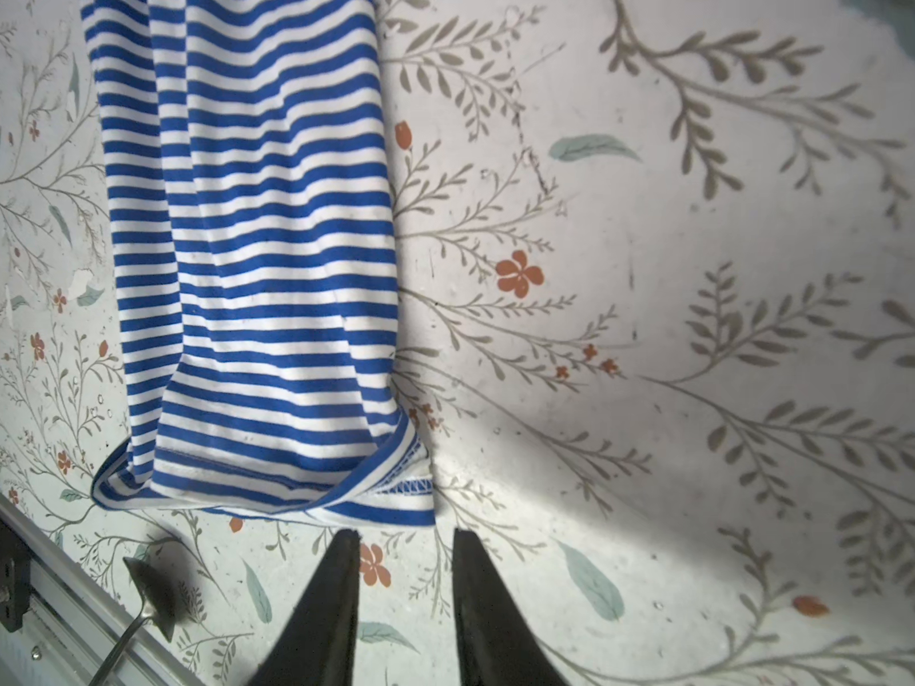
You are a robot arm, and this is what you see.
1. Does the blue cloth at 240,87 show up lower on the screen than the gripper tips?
No.
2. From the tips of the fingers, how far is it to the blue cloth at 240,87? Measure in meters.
Distance is 0.169 meters.
